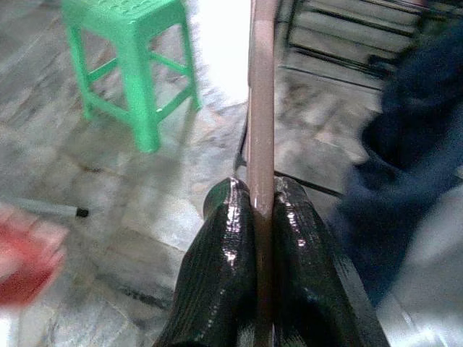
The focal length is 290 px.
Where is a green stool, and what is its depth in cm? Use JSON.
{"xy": [129, 23], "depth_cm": 66.1}
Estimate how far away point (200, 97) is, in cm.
110.8
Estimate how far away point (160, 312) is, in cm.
68.1
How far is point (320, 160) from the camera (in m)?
0.986
